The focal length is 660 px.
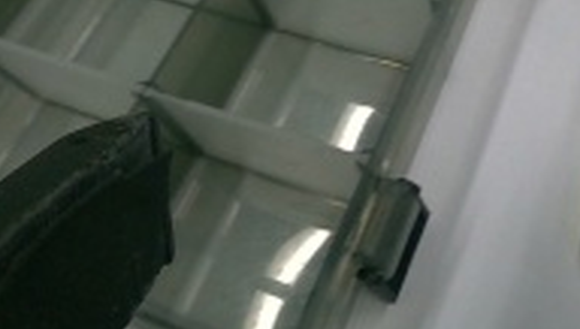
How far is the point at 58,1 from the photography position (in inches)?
9.61

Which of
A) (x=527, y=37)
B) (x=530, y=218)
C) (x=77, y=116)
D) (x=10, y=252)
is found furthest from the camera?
(x=77, y=116)

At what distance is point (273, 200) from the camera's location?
0.660 ft

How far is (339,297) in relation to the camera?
155mm

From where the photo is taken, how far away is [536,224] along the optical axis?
17.9cm

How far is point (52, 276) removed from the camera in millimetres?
71

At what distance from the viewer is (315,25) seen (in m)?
0.209

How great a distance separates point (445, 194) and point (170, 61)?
3.34 inches

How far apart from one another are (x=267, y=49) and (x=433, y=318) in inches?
3.99

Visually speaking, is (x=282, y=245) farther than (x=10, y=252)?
Yes

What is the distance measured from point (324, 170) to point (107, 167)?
100mm

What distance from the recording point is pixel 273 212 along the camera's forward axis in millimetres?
200

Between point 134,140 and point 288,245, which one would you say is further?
point 288,245

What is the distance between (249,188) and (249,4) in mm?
57

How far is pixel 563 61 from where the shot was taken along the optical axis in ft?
0.636

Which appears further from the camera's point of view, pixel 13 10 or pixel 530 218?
pixel 13 10

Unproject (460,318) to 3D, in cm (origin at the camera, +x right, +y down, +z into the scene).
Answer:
(4.6, 4.2, 17.6)

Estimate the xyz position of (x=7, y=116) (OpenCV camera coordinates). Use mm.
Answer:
(-90, -17, 238)

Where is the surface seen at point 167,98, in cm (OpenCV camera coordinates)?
(-3.0, -1.7, 17.4)

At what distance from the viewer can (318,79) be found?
0.212 meters

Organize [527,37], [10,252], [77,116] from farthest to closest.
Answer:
[77,116]
[527,37]
[10,252]

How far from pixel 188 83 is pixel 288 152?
4.0cm
